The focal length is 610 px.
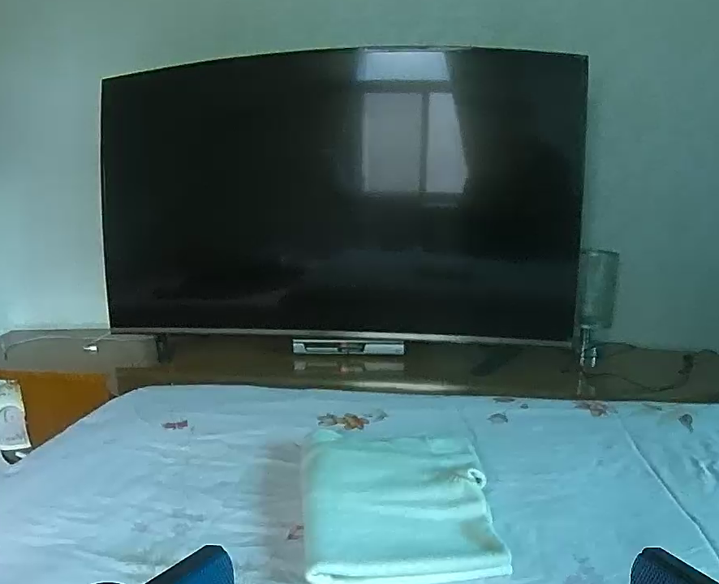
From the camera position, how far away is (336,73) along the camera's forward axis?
1357 mm

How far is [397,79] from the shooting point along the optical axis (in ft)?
4.386

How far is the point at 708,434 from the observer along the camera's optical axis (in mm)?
779

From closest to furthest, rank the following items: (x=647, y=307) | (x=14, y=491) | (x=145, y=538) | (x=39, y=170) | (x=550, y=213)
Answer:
1. (x=145, y=538)
2. (x=14, y=491)
3. (x=550, y=213)
4. (x=647, y=307)
5. (x=39, y=170)

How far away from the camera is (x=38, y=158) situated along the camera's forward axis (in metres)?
1.795

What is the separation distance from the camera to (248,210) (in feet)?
4.742

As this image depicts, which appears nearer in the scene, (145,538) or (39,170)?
(145,538)

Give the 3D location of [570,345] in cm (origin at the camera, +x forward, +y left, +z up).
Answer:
(137.6, -49.7, -11.9)

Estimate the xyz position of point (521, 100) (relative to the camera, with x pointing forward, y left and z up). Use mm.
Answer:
(1299, -349, 443)

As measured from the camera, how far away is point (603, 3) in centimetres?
145.8

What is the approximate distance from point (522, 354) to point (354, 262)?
48.0cm

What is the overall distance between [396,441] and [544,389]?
2.002 ft

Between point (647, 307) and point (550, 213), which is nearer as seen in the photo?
point (550, 213)

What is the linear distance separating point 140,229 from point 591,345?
1201 millimetres

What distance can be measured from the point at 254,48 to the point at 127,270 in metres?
0.700

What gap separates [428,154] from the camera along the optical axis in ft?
4.442

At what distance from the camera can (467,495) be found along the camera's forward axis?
0.612m

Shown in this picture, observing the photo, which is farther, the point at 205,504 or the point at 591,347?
the point at 591,347

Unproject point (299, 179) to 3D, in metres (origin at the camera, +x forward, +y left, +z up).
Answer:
(1.413, 0.142, 0.265)

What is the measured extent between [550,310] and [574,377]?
167 millimetres

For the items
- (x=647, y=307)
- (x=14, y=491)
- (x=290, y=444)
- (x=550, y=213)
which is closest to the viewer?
(x=14, y=491)

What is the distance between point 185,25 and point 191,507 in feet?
4.939

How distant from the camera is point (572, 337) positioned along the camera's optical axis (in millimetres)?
1371
